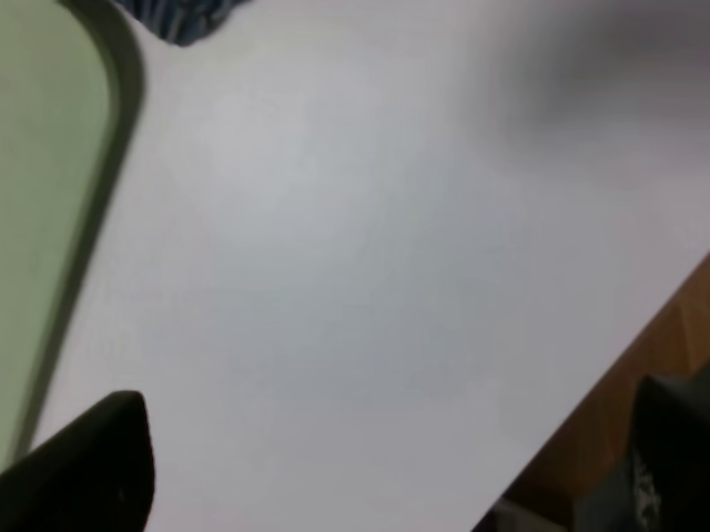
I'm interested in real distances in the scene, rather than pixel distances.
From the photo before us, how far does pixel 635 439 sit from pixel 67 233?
0.786ft

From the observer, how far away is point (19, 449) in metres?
0.341

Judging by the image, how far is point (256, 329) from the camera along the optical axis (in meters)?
0.281

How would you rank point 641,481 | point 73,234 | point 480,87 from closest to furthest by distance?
point 641,481 → point 480,87 → point 73,234

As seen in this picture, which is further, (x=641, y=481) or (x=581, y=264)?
(x=581, y=264)

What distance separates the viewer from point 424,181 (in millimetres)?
240

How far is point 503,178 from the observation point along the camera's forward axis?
233 millimetres

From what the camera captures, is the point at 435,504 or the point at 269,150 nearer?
the point at 269,150

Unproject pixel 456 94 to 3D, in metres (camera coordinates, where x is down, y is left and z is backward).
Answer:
(-0.056, -0.034, -0.226)

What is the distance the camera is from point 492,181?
0.768ft

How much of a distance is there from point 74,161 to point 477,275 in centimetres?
16.1

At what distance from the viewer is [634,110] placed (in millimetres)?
215

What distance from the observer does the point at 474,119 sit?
8.94 inches

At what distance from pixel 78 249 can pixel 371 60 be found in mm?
148

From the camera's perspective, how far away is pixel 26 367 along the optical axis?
1.031 feet

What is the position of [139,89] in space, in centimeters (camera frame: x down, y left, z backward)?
(-6.4, 7.9, -25.1)

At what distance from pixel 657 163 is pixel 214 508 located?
0.249m

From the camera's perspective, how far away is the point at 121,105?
0.255 metres

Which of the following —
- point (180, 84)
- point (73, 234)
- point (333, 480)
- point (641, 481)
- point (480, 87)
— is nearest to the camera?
point (641, 481)

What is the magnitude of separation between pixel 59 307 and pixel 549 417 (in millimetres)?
214

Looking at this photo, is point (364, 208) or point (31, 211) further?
point (31, 211)

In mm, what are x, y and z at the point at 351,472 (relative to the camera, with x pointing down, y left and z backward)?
(93, 1, -300)

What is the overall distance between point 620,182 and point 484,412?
0.105 metres
